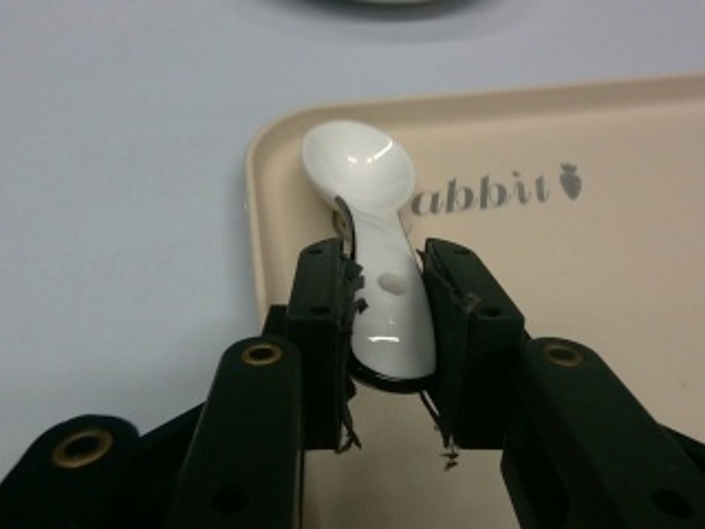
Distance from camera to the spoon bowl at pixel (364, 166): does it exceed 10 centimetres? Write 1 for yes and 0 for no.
1
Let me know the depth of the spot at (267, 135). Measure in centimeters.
18.3 centimetres
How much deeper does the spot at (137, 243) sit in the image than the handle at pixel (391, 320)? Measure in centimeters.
6.9 centimetres
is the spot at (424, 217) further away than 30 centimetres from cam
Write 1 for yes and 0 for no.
0
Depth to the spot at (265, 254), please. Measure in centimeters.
15.3 centimetres
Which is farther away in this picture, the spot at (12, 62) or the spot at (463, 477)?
the spot at (12, 62)
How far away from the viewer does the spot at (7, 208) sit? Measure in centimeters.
17.3 centimetres
